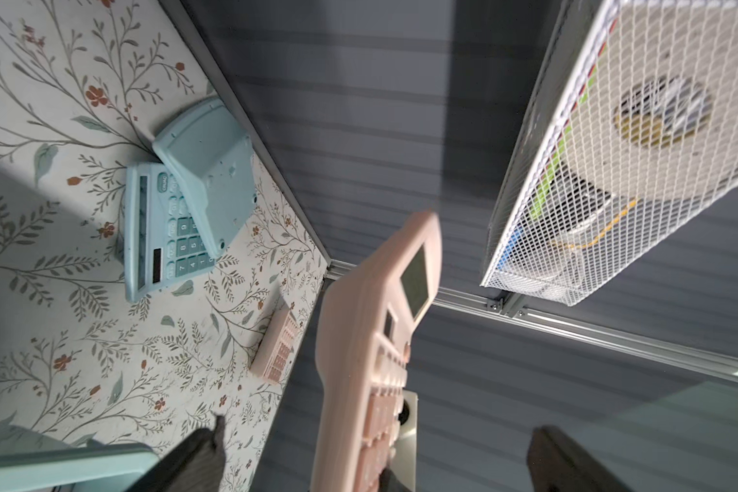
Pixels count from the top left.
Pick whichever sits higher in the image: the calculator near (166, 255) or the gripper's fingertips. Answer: In the image, the calculator near (166, 255) appears higher than the gripper's fingertips.
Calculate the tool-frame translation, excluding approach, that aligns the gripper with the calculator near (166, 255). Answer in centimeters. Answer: Move 21.0 cm to the left and 6.1 cm down.
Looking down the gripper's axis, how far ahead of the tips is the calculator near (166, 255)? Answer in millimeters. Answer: 238 mm.
